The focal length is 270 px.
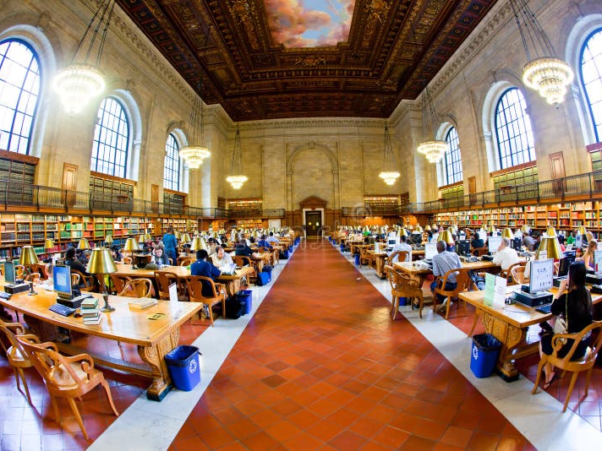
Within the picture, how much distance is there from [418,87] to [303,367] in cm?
2096

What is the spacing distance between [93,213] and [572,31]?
62.0 ft

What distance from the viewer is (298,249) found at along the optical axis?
16.0 meters

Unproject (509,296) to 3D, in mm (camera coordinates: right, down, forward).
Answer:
(2370, 804, 2993)

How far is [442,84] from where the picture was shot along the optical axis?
17400mm

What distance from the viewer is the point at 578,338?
1992mm

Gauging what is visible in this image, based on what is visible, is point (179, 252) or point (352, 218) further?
point (352, 218)

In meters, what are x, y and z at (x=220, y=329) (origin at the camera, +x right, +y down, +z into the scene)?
(-1.20, 1.56, 4.06)

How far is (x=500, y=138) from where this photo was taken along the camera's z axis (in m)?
14.2

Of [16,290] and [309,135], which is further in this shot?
[309,135]

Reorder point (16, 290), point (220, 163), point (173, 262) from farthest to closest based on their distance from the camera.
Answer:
point (220, 163), point (173, 262), point (16, 290)

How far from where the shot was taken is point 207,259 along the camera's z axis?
15.6ft

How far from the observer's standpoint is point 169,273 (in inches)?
179

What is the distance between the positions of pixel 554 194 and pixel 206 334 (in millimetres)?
12936

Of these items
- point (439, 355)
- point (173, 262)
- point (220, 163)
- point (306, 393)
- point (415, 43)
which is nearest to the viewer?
point (306, 393)

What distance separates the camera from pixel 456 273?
430 cm

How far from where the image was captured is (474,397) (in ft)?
7.49

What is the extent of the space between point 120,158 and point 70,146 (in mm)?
3895

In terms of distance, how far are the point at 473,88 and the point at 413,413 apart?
17843mm

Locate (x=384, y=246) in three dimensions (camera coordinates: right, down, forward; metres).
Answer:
(2.74, 0.69, 8.78)

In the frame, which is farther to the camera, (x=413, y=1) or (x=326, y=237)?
(x=326, y=237)

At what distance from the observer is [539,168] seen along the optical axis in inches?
444

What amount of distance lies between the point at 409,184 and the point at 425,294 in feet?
60.6
